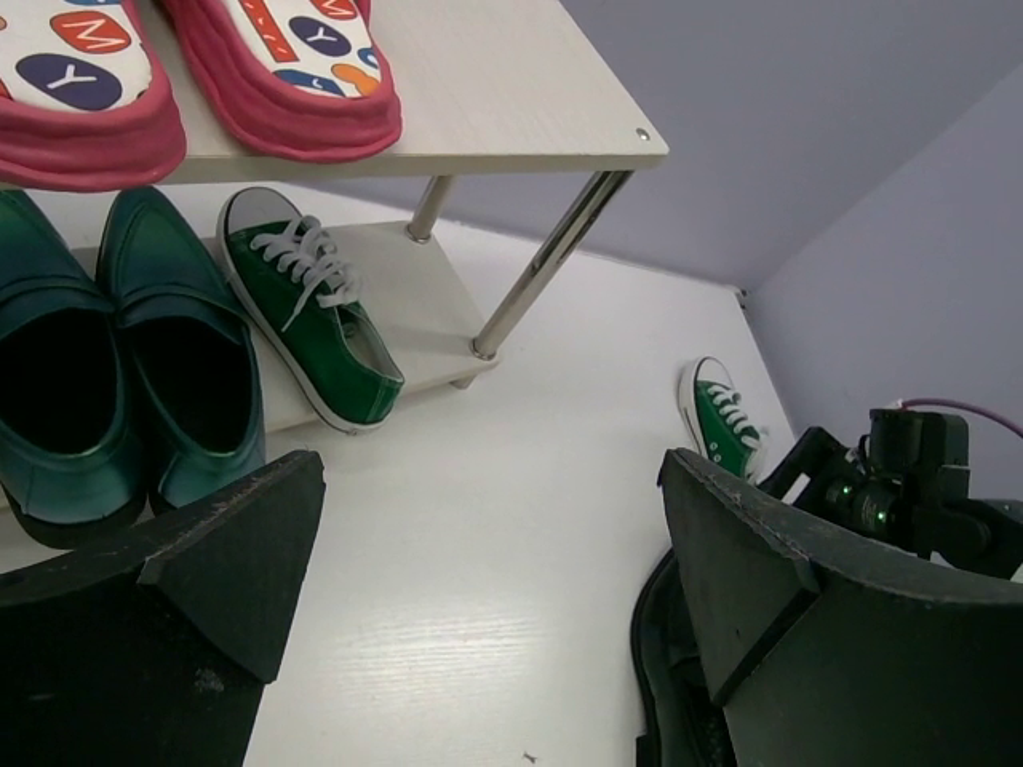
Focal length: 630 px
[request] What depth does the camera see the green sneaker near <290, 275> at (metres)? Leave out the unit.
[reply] 0.522
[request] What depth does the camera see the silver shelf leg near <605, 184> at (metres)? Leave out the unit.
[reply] 0.473
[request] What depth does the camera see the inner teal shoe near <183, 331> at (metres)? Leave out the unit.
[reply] 0.429
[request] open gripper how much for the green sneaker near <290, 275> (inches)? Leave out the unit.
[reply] 3.6
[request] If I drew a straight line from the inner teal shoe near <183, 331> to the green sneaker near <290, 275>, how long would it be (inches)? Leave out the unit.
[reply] 4.6
